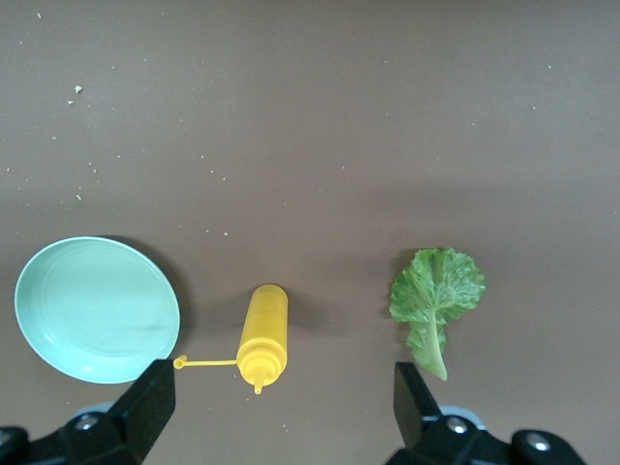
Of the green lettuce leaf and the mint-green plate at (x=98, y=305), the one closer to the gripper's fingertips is the green lettuce leaf.
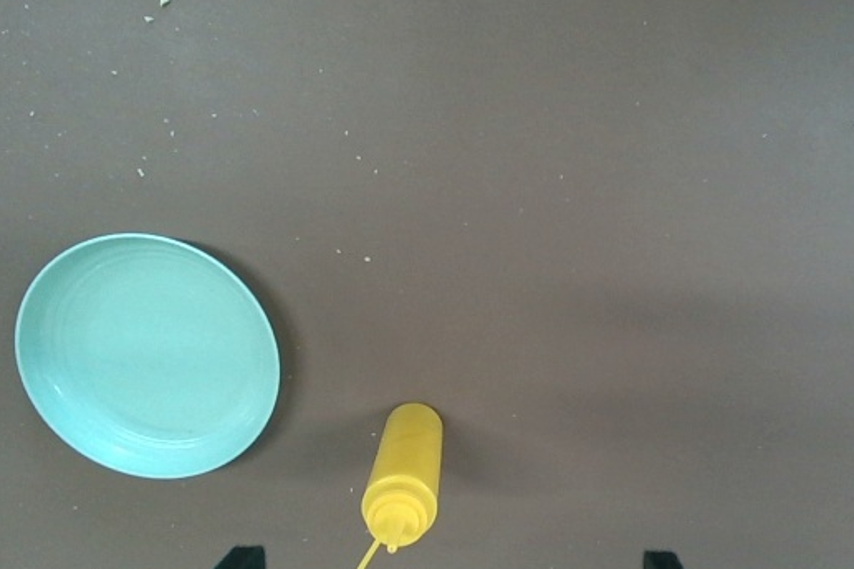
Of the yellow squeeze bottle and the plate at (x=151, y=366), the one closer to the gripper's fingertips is the yellow squeeze bottle.
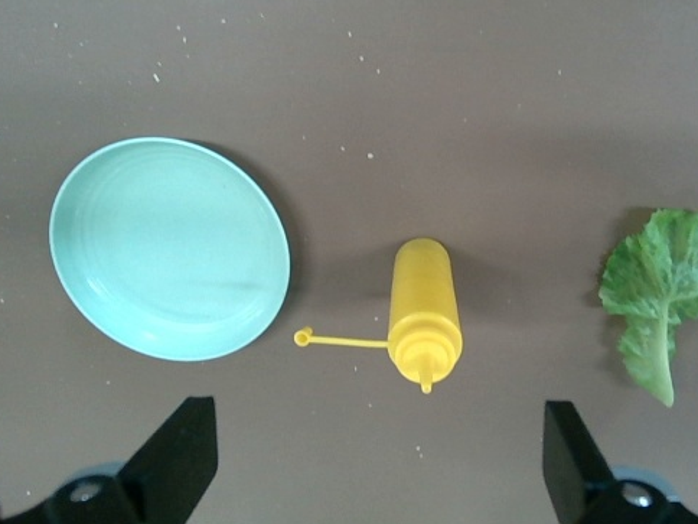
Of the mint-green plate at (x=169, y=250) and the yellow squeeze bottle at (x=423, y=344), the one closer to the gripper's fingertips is the yellow squeeze bottle.
